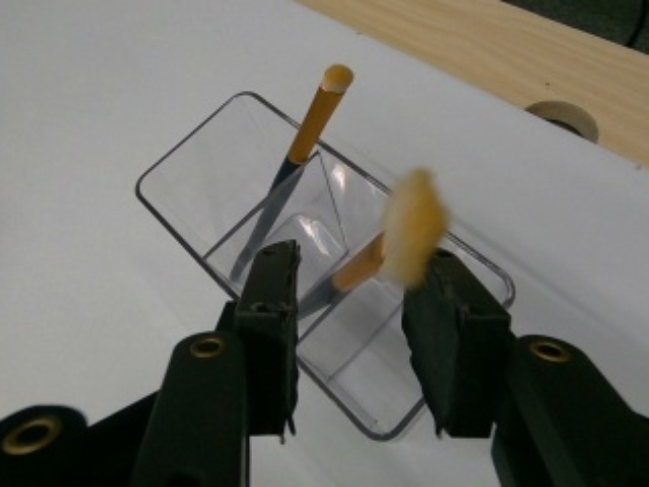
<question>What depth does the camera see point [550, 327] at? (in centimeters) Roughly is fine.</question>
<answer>22 cm</answer>
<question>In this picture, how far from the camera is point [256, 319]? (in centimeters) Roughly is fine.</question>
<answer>8 cm</answer>
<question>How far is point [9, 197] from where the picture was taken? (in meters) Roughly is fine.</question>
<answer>0.31 m</answer>
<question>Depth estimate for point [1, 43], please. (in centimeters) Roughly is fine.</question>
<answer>40 cm</answer>
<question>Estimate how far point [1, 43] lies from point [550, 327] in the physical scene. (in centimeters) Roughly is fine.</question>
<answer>51 cm</answer>
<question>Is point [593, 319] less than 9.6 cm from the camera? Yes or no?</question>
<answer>no</answer>
